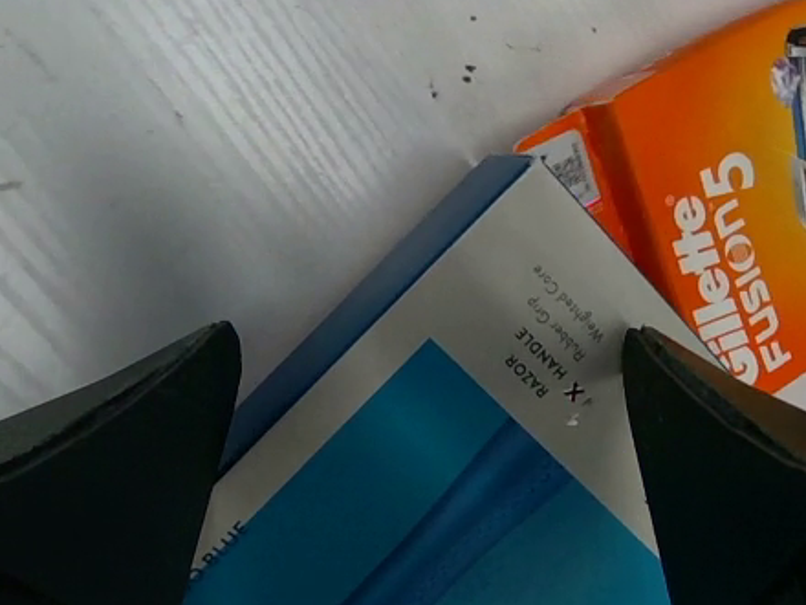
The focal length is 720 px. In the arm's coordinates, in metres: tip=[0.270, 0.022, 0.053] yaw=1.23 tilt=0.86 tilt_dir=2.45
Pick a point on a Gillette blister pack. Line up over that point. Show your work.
Gillette blister pack: pixel (427, 517)
Going straight down, the gripper lands at: (433, 338)
Offset right in the image ≈ -0.005 m
Offset up in the image ≈ -0.035 m
Image right, in the arm's axes = (cos(yaw), sin(yaw)) = (cos(1.23), sin(1.23)) = (0.334, 0.942)
Image up, in the arm's axes = (-sin(yaw), cos(yaw)) = (-0.942, 0.334)
Move = offset right · image right + offset up · image up = -0.005 · (0.334, 0.942) + (-0.035) · (-0.942, 0.334) = (0.031, -0.016) m
Goal = tip + move = (0.270, 0.022) + (0.031, -0.016) = (0.301, 0.006) m
Length of the move = √(0.031² + (-0.016)²) = 0.035 m
Lined up before moving (within 0.02 m)? 0.035 ≥ 0.02, so no
